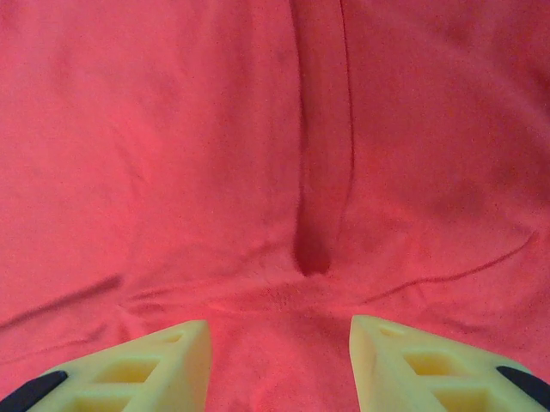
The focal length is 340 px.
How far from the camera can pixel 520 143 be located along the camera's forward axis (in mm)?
130

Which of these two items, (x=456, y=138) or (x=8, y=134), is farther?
(x=8, y=134)

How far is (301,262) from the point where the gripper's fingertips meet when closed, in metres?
0.069

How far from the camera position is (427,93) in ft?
0.450

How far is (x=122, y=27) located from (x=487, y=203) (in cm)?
19.4

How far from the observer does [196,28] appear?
0.532 ft

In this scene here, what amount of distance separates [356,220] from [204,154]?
0.266 feet

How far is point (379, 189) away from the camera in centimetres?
14.7

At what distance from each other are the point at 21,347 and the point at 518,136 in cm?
30.5

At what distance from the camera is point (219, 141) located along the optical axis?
16.6 cm

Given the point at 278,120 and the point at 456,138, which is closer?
the point at 456,138

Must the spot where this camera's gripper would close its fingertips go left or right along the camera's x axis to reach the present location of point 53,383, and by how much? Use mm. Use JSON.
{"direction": "left", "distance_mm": 42}

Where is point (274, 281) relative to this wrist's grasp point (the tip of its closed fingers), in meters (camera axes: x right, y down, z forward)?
(-0.002, 0.001, 0.072)

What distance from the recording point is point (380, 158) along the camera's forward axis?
0.145 meters

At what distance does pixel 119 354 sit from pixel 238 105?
0.121m

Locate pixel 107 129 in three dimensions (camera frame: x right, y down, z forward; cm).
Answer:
(-9.2, -4.2, 18.3)

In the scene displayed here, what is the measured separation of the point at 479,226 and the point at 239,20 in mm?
140

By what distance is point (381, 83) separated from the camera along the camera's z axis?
0.466 feet

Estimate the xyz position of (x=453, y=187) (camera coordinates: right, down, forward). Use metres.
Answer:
(0.074, -0.008, 0.139)

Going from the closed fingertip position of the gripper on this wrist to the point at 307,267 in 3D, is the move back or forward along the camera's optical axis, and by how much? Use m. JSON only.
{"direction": "forward", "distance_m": 0.067}

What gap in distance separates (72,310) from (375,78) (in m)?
0.215

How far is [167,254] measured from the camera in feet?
0.595

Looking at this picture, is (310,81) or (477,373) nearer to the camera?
(477,373)

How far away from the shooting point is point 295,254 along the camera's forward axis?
16.1cm

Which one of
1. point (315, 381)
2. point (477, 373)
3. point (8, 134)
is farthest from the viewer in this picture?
point (8, 134)

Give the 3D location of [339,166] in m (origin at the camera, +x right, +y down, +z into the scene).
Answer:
(0.028, -0.018, 0.150)

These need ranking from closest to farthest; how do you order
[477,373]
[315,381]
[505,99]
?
[477,373]
[505,99]
[315,381]
